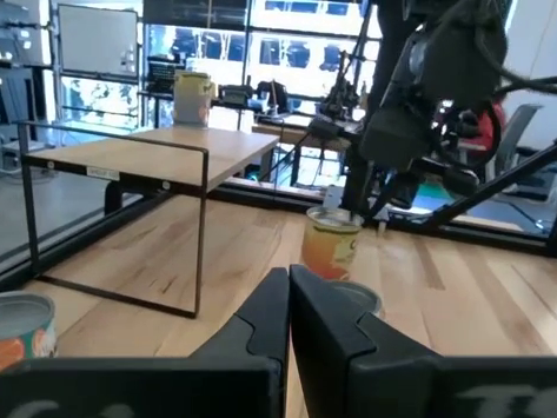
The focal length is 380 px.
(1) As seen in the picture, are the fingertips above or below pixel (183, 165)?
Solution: The fingertips appear below pixel (183, 165) in the picture.
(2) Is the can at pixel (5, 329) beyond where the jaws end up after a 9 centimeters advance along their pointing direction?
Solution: yes
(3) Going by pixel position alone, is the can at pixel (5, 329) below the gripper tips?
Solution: Yes.
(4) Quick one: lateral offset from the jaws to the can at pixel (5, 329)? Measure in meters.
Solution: 0.203 meters to the left, approximately.
